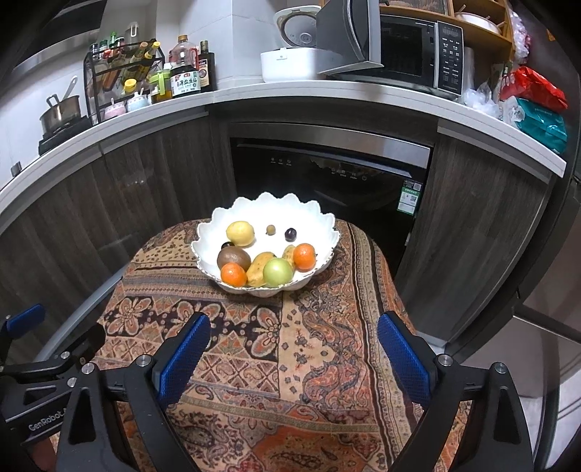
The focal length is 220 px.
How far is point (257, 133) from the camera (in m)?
0.59
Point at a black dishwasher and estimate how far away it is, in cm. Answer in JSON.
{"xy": [368, 179], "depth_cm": 50.9}
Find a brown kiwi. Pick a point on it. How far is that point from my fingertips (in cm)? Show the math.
Where the fingertips would meet: at (295, 311), depth ≈ 12.9 cm
Brown kiwi: at (235, 254), depth ≈ 39.3 cm
Forward = object depth - fingertip depth = 39.3 - 12.9 = 26.4 cm
Right of the fingertips ≈ -10.6 cm
Down from the fingertips ≈ -2.8 cm
Distance = √(forward² + right² + down²) = √(26.4² + (-10.6)² + (-2.8)²) = 28.6 cm
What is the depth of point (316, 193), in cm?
61.8
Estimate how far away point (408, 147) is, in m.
0.41
